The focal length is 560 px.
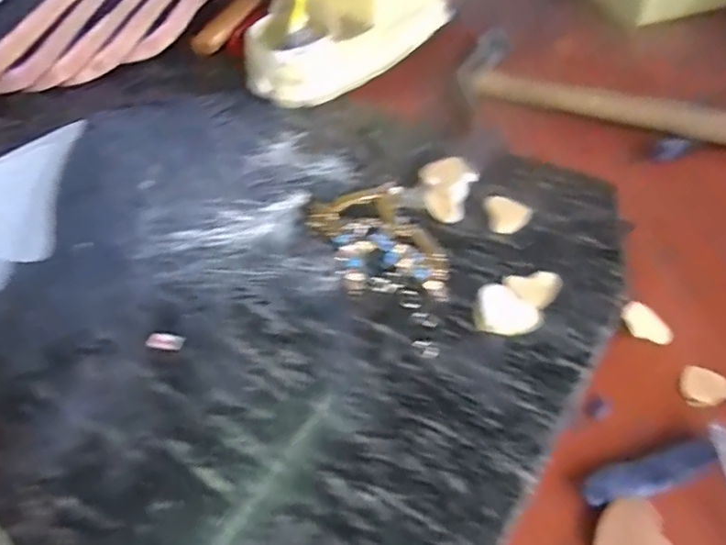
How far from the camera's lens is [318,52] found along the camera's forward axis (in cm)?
43.8

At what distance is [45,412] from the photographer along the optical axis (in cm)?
28.5

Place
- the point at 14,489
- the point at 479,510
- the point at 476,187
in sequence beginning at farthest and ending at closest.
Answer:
the point at 476,187 > the point at 14,489 > the point at 479,510

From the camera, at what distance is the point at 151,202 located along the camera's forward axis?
0.39 meters

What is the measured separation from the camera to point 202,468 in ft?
0.85

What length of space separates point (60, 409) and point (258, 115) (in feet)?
0.88

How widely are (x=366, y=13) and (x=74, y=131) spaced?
24.9cm

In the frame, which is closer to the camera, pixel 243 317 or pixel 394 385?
pixel 394 385

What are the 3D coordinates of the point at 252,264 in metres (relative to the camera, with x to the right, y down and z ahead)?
(-0.066, -0.005, 0.342)

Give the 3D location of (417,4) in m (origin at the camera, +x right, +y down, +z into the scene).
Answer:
(0.048, -0.235, 0.488)

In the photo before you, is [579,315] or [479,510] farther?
[579,315]

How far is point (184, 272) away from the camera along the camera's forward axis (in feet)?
1.13

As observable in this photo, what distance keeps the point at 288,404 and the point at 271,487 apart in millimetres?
41

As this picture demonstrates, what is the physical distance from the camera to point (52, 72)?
1.618 ft

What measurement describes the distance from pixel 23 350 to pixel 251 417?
13.6 centimetres

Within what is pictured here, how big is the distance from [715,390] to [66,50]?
537mm

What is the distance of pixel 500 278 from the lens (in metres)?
0.32

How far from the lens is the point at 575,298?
0.995ft

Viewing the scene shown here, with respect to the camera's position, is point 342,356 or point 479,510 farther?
point 342,356

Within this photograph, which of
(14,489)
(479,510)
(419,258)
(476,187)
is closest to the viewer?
(479,510)

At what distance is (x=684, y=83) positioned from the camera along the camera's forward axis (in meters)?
0.44

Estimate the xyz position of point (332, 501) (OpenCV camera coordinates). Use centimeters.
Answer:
(-1.3, 9.8, 24.2)

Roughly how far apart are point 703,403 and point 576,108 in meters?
0.26
